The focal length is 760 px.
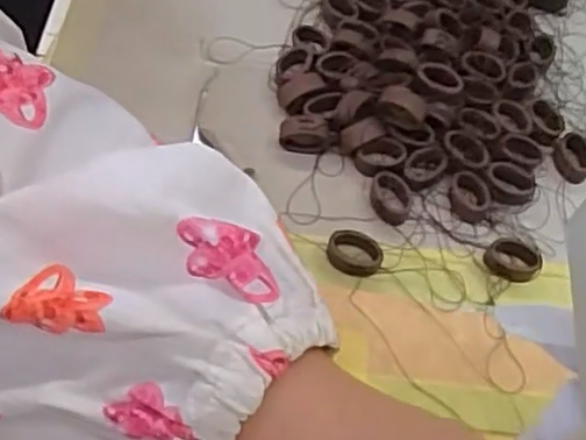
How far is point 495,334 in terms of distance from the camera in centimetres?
28.7

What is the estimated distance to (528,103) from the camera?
342 millimetres

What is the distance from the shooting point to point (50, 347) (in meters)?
0.233

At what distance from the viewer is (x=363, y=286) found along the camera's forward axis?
0.972 ft

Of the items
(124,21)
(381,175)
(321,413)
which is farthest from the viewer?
(124,21)

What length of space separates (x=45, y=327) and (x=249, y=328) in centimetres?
5.9

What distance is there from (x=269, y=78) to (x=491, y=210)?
111 millimetres

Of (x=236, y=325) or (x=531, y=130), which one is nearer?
(x=236, y=325)

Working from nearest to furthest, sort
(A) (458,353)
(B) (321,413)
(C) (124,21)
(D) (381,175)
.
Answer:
(B) (321,413)
(A) (458,353)
(D) (381,175)
(C) (124,21)

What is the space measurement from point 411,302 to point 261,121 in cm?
10.2

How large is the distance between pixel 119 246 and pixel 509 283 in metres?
0.159

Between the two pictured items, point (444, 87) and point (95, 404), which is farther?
point (444, 87)

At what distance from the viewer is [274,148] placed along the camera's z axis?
32.6cm

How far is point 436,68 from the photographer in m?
0.333

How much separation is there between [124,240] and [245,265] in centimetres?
3.6

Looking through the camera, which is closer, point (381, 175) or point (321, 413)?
point (321, 413)

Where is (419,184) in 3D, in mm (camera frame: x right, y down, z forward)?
(53, -15, 319)

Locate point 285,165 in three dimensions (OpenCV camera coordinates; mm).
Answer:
(-3, -23, 323)

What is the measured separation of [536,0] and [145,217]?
260 mm

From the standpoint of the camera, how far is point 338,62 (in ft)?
1.108

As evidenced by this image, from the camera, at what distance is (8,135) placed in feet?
0.775

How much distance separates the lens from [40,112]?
24.7 cm

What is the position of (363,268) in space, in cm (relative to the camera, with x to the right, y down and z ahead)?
(2.7, 1.9, 29.6)
